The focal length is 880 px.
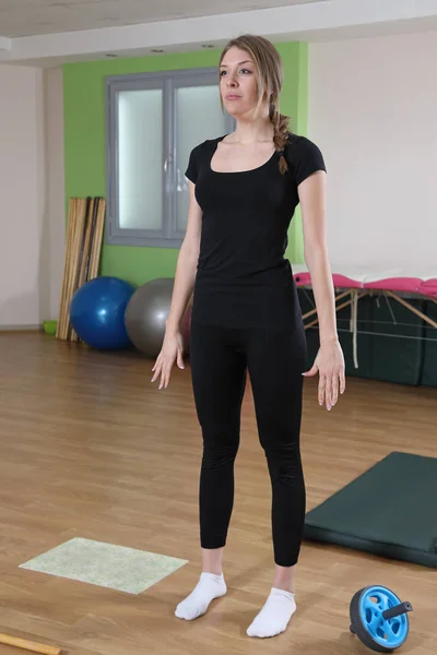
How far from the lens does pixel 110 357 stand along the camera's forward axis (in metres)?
6.39

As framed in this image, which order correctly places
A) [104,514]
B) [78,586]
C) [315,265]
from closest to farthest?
1. [315,265]
2. [78,586]
3. [104,514]

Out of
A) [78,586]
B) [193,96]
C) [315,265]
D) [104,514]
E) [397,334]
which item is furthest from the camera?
[193,96]

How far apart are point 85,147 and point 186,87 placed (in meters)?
1.07

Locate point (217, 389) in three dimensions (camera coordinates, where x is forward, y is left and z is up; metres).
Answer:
(2.18, 0.00, -0.15)

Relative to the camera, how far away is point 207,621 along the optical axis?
7.63ft

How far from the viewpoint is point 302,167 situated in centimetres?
202

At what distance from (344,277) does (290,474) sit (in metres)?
3.05

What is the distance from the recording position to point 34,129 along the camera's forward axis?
7457 mm

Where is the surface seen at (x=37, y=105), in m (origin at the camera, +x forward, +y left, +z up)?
(7.44, 1.53, 1.88)

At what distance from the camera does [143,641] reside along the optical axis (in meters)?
2.23

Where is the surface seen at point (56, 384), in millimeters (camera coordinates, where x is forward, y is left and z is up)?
(5438, 1005, -355)

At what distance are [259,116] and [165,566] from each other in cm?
140

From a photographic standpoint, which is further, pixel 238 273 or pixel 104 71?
pixel 104 71

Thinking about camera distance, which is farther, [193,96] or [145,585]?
[193,96]

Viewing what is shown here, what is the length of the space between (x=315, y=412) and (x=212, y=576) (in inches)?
96.1

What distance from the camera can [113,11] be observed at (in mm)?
5984

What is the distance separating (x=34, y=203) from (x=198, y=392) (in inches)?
223

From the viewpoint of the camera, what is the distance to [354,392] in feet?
17.3

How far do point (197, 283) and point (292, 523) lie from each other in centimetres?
65

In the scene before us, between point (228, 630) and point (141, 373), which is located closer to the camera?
point (228, 630)

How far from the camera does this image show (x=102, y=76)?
23.0 ft

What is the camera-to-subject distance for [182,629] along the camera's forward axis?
229cm
